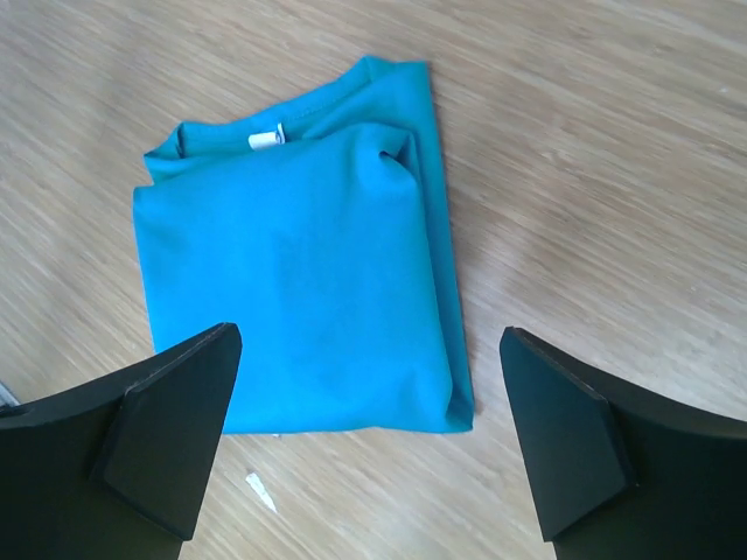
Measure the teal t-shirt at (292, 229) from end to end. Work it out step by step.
Physical span ~ 20.5 cm
Edge pixels: (276, 105), (319, 429)
Span in the image = sqrt((319 - 276)**2 + (429 - 105)**2) = 327 px
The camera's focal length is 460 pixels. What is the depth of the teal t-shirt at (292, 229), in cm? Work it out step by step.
Distance = focal length * physical span / span in the image = 460 * 20.5 / 327 = 28.8 cm
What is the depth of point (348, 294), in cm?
26.4
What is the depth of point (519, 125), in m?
0.238
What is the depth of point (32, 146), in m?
0.417
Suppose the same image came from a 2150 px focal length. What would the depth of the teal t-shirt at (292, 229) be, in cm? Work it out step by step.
Distance = focal length * physical span / span in the image = 2150 * 20.5 / 327 = 134.8 cm
